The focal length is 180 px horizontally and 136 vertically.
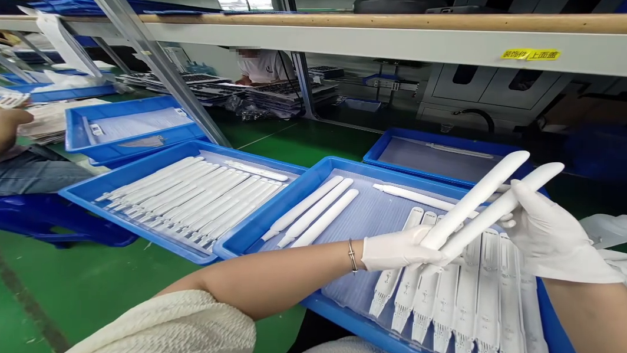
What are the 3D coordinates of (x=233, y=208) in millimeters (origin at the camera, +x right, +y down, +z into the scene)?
(-221, 121, 616)

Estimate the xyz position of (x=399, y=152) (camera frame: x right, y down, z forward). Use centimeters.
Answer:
(38.1, -14.0, 74.9)

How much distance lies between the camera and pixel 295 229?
0.431m

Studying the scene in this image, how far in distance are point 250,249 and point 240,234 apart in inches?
2.53

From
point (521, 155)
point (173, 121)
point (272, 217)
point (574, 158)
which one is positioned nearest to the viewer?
point (521, 155)

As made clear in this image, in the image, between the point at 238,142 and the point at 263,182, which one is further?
the point at 238,142

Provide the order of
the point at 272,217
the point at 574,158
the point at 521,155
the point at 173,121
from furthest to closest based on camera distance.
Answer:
the point at 173,121, the point at 574,158, the point at 272,217, the point at 521,155

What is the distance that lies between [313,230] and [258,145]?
91.0cm

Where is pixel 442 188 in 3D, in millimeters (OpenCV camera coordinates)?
(349, 45, 432)

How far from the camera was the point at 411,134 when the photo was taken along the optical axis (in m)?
0.756

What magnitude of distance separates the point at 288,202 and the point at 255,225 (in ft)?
0.320

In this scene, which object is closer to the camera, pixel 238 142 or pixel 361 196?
pixel 361 196

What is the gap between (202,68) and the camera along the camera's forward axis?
191.53 inches

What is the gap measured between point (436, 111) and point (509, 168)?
1.308m

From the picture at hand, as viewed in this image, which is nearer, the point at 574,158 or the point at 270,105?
the point at 574,158

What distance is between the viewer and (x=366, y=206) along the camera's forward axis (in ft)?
1.476

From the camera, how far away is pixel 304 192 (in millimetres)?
514

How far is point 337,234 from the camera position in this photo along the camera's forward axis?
40.9 cm

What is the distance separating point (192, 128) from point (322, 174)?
634mm

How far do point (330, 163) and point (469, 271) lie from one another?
0.457 meters

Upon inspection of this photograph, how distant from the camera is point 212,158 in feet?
2.802

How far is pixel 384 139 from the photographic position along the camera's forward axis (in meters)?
0.748

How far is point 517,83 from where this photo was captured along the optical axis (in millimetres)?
1466
